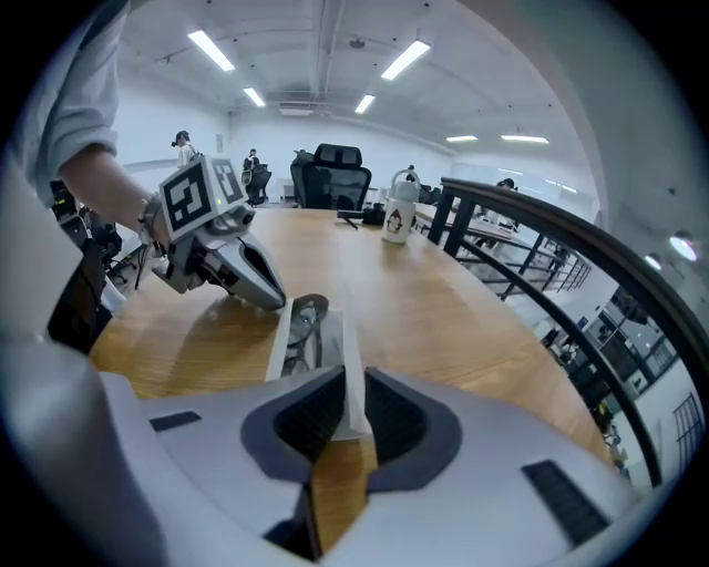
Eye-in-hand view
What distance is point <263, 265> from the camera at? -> Somewhere near 8.3 inches.
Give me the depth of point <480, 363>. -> 7.3 inches or so.
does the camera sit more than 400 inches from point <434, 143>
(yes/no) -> no
